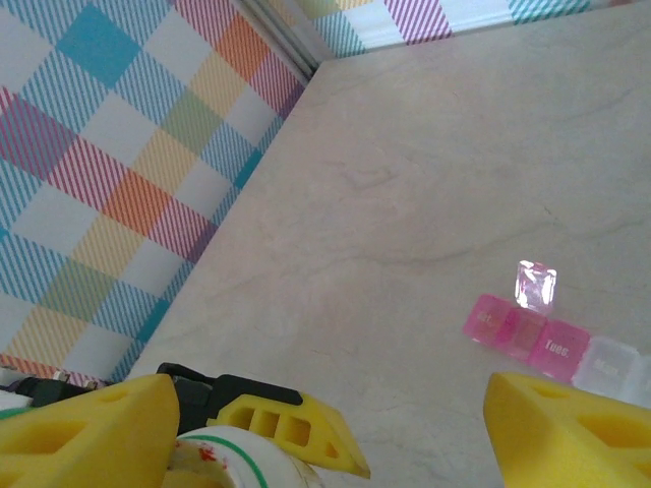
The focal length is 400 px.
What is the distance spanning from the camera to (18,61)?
54.9cm

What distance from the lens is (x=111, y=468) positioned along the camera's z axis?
0.07 m

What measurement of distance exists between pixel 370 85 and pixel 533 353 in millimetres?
485

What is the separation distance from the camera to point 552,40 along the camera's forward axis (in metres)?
0.45

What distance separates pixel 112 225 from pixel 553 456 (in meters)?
0.72

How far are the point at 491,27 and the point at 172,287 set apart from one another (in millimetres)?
675

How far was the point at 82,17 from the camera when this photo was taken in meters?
0.58

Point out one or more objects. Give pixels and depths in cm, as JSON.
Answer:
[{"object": "bottle", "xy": [219, 463], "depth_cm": 9.8}, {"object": "pink pill box", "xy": [524, 333], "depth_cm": 30.5}]

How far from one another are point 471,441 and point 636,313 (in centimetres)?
15.3

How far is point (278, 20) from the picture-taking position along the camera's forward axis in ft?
2.46

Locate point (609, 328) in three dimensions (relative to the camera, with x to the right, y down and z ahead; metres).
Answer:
(0.212, 0.061, 0.290)

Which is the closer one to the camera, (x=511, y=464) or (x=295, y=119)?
(x=511, y=464)

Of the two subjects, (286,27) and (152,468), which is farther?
(286,27)

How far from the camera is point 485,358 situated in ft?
1.09

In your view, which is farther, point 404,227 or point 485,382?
point 404,227

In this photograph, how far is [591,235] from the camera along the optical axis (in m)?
0.33

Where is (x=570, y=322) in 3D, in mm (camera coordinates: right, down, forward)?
(194, 60, 308)

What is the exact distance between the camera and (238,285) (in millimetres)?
599
